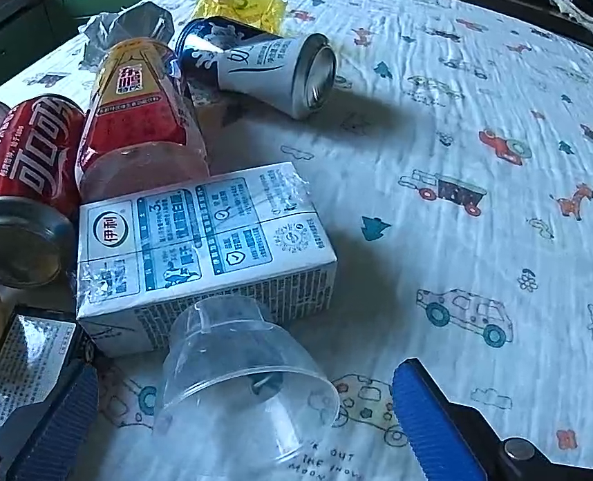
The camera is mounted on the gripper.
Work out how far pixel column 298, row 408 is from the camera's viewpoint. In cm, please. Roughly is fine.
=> About 17 cm.
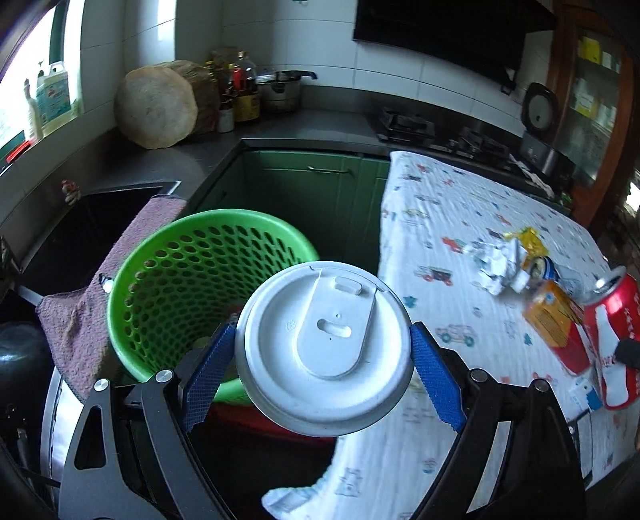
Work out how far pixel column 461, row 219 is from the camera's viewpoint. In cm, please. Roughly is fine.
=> About 40 cm.
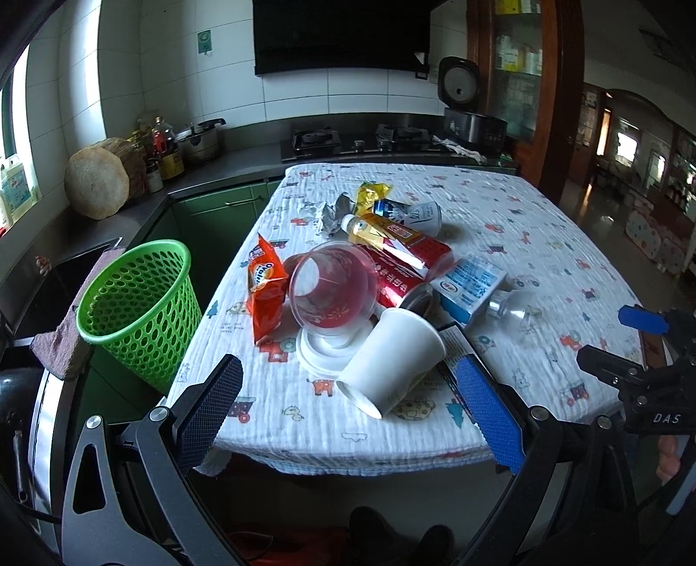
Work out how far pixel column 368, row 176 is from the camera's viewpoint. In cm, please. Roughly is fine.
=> About 70 cm.
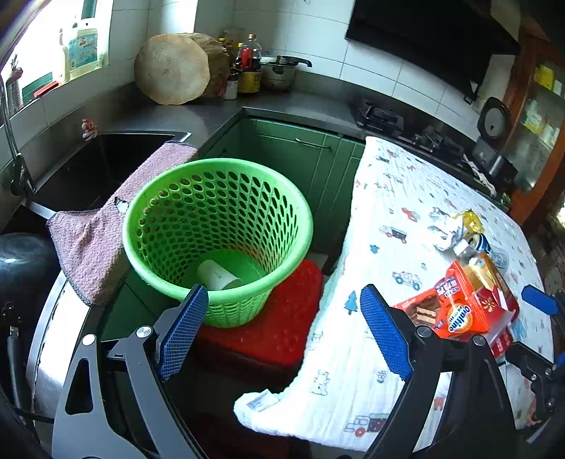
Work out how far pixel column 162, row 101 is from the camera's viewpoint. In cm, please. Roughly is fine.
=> About 65 cm.
